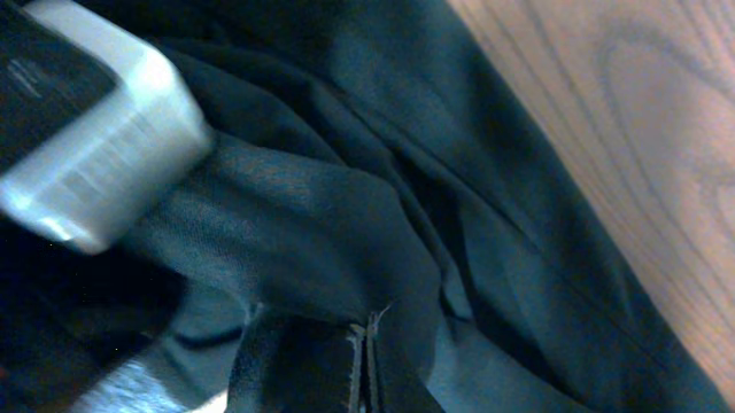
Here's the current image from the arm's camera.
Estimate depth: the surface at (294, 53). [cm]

It's roughly 17.0 centimetres from the lens.

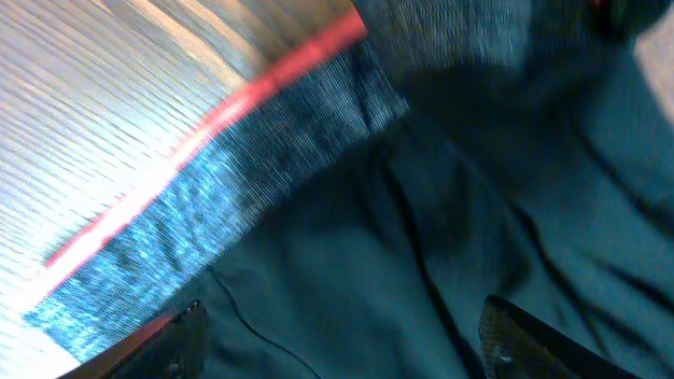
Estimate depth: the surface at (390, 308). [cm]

It's roughly 17.5 centimetres from the lens.

